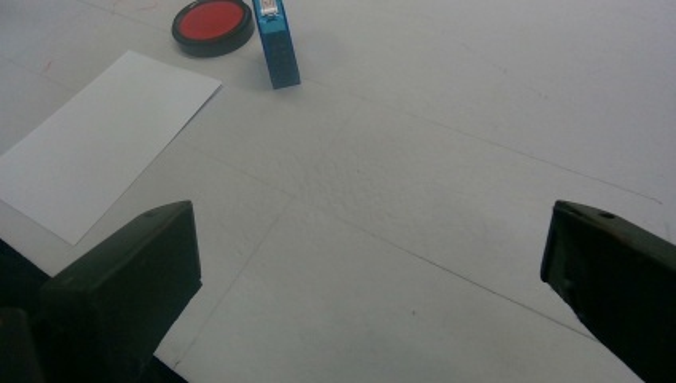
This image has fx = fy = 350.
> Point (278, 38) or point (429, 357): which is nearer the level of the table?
point (429, 357)
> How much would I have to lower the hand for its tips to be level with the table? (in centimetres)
8 centimetres
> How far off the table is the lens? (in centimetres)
18 centimetres
